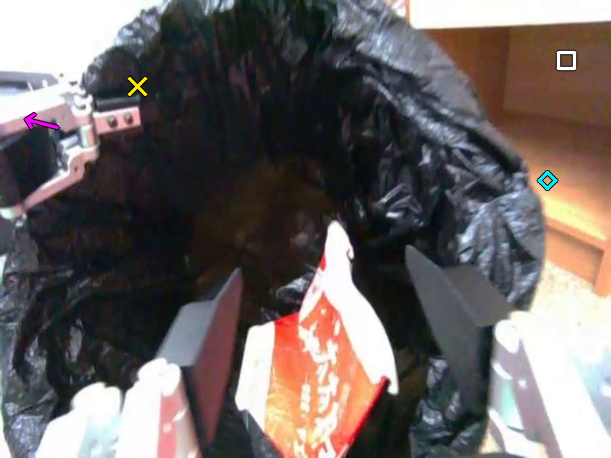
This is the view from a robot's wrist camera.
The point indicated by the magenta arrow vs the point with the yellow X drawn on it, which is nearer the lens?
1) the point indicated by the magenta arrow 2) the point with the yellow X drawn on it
1) the point indicated by the magenta arrow
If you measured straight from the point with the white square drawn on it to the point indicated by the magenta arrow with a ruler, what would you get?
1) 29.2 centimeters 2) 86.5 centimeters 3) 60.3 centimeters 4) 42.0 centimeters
2) 86.5 centimeters
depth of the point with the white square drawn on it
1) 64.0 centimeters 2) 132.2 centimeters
1) 64.0 centimeters
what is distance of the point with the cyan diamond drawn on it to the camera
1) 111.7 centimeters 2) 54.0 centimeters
2) 54.0 centimeters
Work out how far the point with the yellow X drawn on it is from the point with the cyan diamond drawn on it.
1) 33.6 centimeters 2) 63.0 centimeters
2) 63.0 centimeters
